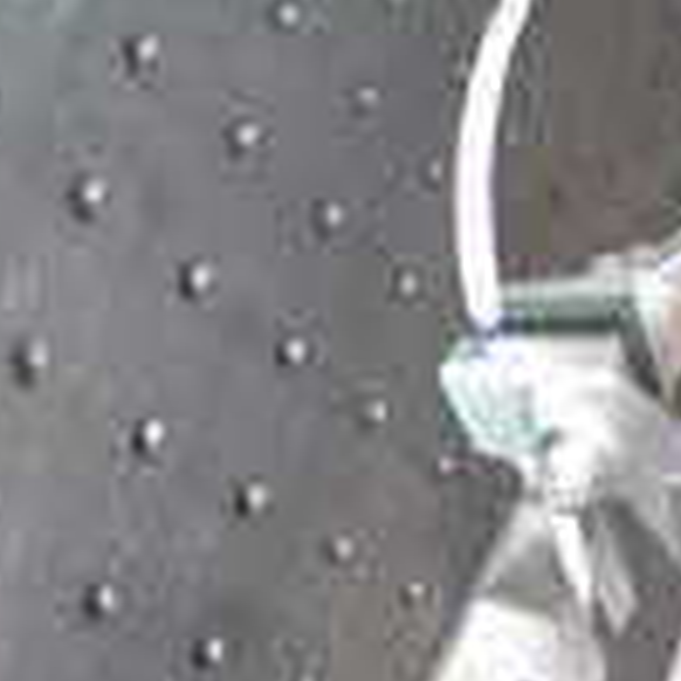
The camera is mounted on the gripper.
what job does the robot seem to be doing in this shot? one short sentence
It looks like it's handling or routing a white cable at a metal part, though one frame can't confirm it.

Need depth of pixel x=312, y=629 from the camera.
about 15.3 centimetres

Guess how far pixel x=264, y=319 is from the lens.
about 14.8 centimetres

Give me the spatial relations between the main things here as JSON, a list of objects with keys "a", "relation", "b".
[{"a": "white cable", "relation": "above", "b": "silvery metal part"}, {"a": "silvery metal part", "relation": "in front of", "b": "dark board with rows of holes"}]

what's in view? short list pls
perforated dark board, white cable, silvery metal parts

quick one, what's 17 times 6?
102

